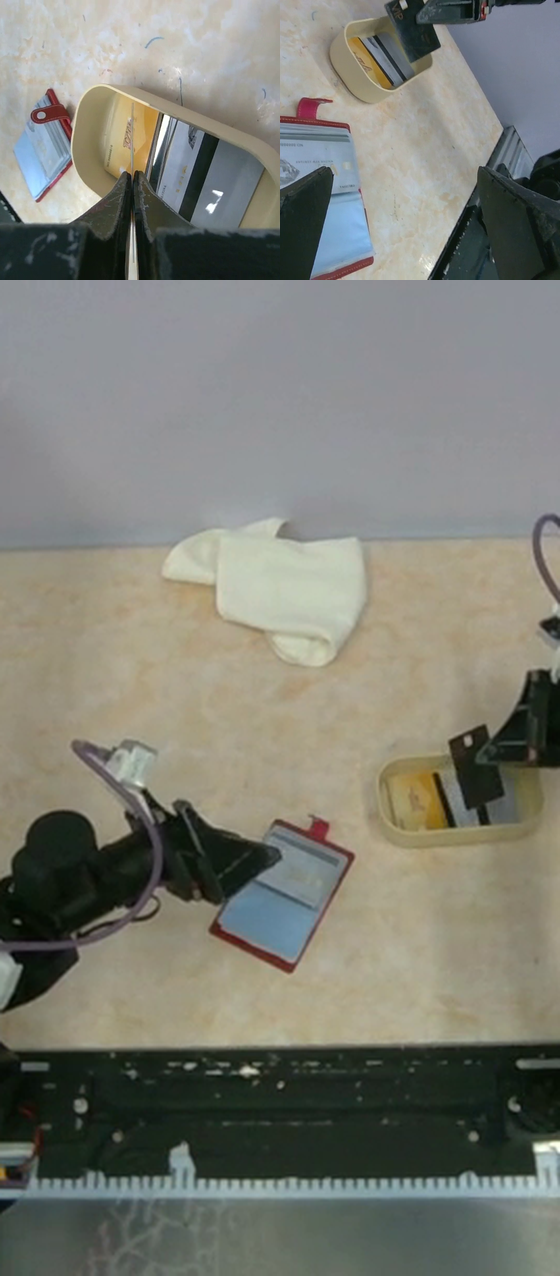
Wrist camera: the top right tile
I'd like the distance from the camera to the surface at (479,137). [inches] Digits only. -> 22.6
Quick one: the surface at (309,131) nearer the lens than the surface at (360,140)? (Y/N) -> Y
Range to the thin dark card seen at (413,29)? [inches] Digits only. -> 13.7
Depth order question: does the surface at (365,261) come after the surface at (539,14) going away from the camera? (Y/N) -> N
